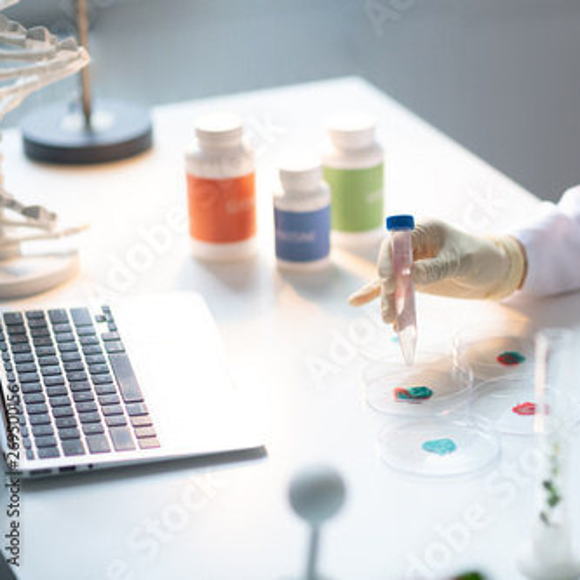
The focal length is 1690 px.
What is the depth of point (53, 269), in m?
1.45
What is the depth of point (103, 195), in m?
1.60
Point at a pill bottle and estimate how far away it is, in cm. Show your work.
Pixel: (222, 190)
Endpoints: (218, 114), (223, 260)
Size in pixels = √((223 - 218)² + (260 - 114)²) = 146 px
Physical size ≈ 12.7 cm
Distance = focal length · physical size / size in pixels = 1690 · 12.7 / 146 = 147.0 cm
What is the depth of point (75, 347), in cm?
132.7
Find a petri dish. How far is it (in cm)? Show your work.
Pixel: (448, 441)
Endpoints: (380, 446), (499, 443)
Size in pixels = √((499 - 380)² + (446 - 443)²) = 119 px
Physical size ≈ 8.7 cm
Distance = focal length · physical size / size in pixels = 1690 · 8.7 / 119 = 123.6 cm
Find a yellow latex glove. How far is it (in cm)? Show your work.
Pixel: (450, 267)
Endpoints: (350, 296), (525, 256)
Size in pixels = √((525 - 350)² + (296 - 256)²) = 180 px
Physical size ≈ 14.7 cm
Distance = focal length · physical size / size in pixels = 1690 · 14.7 / 180 = 138.0 cm
